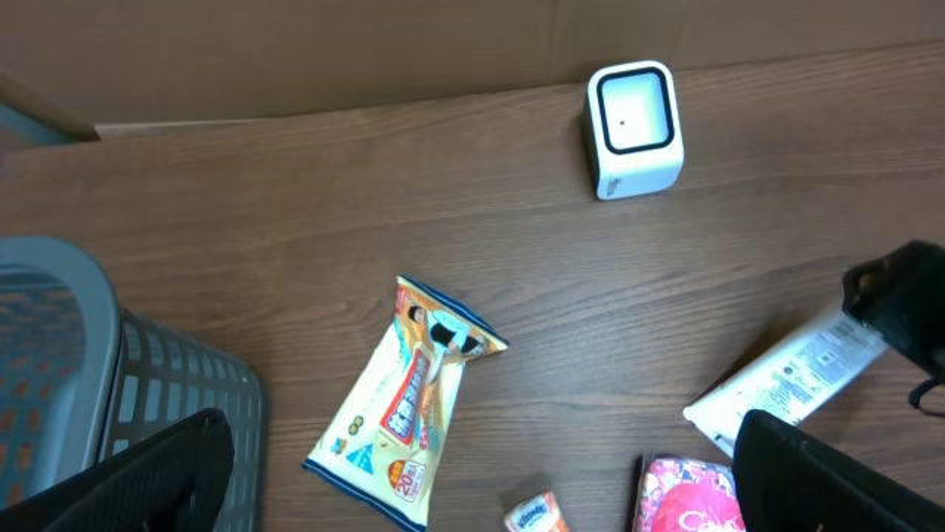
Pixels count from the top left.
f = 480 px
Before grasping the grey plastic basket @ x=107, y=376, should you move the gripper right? No.
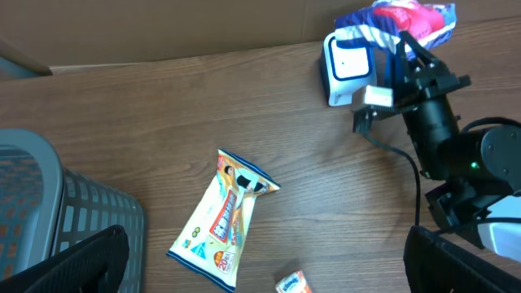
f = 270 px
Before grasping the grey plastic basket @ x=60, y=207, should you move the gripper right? No.
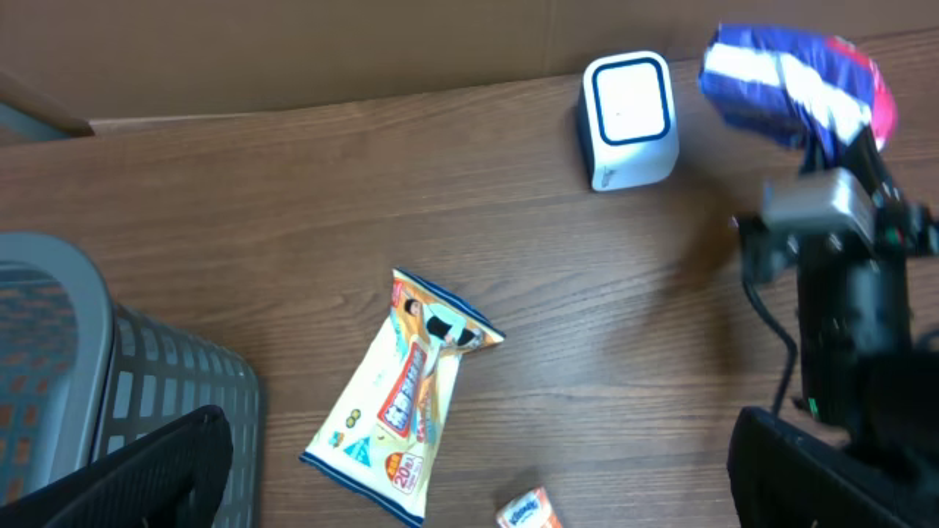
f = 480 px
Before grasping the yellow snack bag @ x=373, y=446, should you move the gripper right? No.
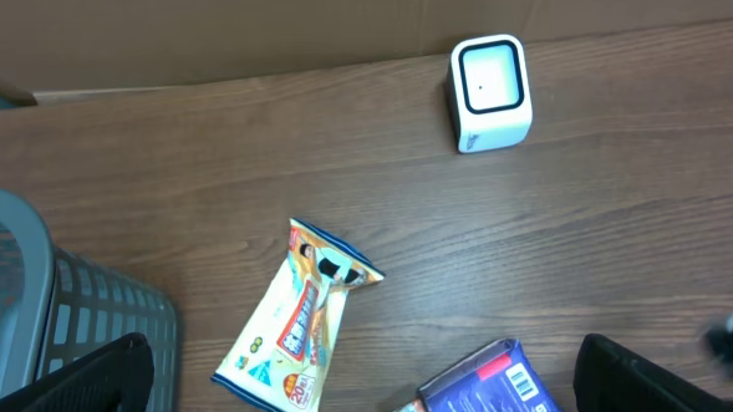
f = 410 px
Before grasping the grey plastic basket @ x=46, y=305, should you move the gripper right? No.
